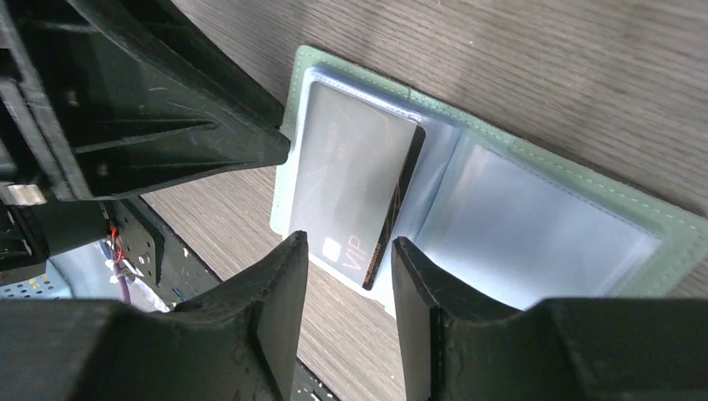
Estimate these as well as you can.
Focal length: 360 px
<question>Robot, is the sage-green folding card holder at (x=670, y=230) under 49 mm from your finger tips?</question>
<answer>no</answer>
